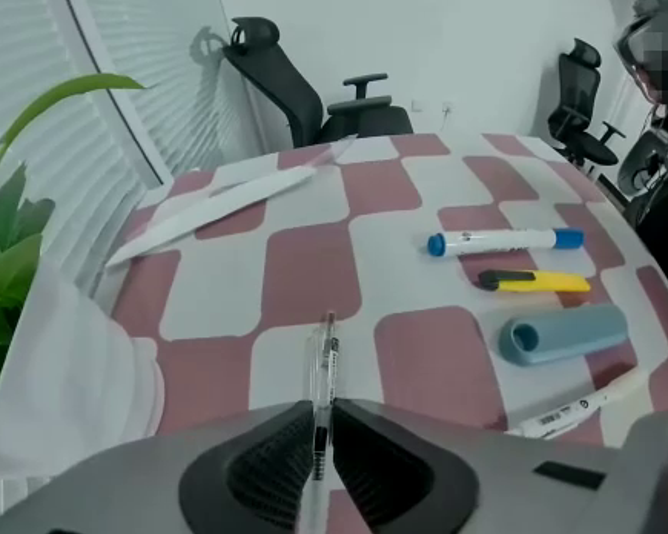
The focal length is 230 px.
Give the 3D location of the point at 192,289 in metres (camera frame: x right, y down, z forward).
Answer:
(-0.107, 0.016, 0.156)

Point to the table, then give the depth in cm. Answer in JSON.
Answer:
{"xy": [306, 266], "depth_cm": 16.0}

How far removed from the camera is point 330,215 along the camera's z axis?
0.624 ft

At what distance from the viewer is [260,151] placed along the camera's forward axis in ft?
4.463

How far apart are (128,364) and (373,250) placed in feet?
0.541

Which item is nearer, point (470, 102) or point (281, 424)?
point (281, 424)

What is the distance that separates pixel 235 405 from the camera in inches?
4.19

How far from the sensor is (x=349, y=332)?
12.9cm

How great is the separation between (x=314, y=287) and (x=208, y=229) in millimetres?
123

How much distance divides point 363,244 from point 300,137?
106.7 centimetres

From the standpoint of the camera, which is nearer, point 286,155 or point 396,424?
point 396,424

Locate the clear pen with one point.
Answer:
[323,358]

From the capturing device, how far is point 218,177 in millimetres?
254

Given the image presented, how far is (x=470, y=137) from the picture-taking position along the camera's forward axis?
0.275m

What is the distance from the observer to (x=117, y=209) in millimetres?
239

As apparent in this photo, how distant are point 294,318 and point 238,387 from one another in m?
0.052

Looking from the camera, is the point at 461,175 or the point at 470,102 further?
the point at 470,102

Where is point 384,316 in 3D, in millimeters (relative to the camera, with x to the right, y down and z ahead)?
(30, 29, 133)

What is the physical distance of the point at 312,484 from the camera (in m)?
0.085
